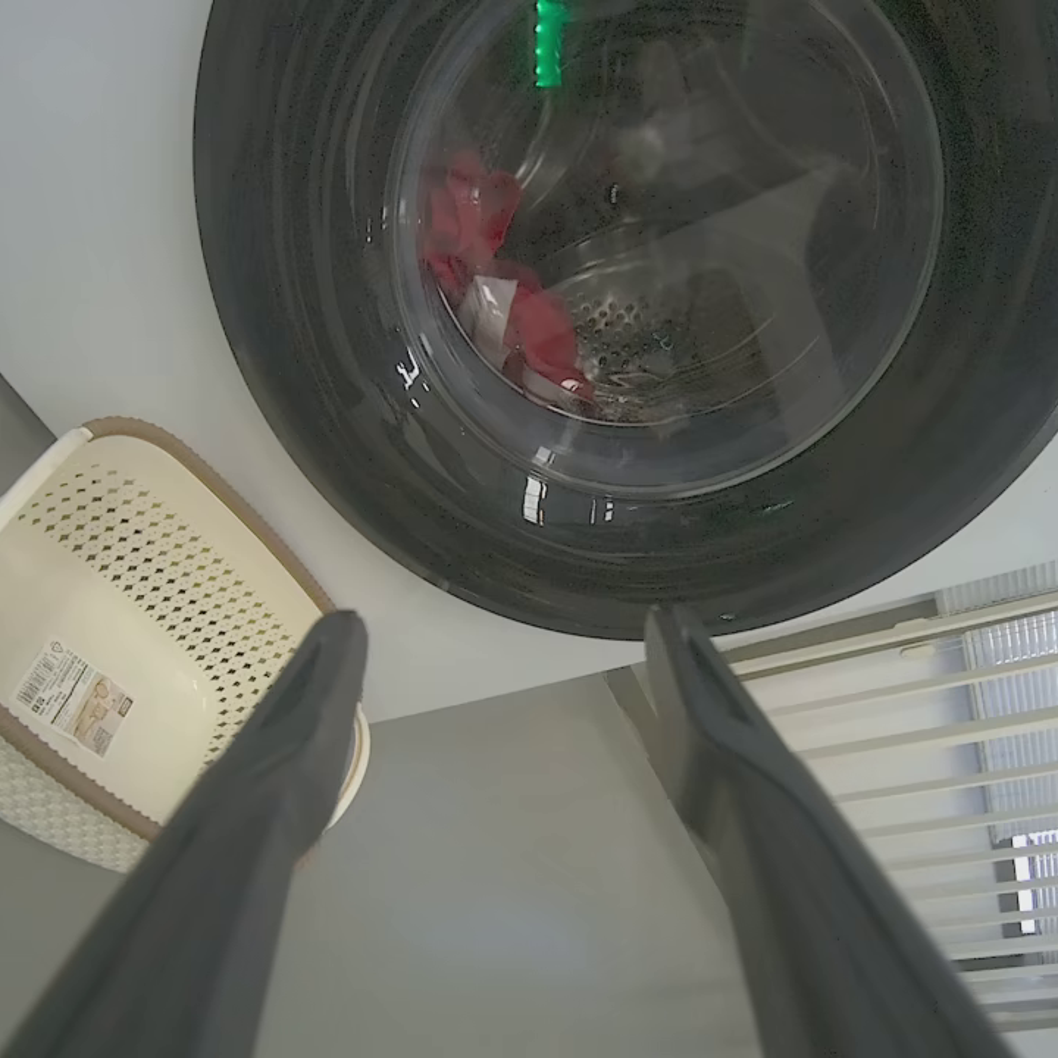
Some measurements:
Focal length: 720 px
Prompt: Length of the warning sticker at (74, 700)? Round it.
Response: 7 centimetres

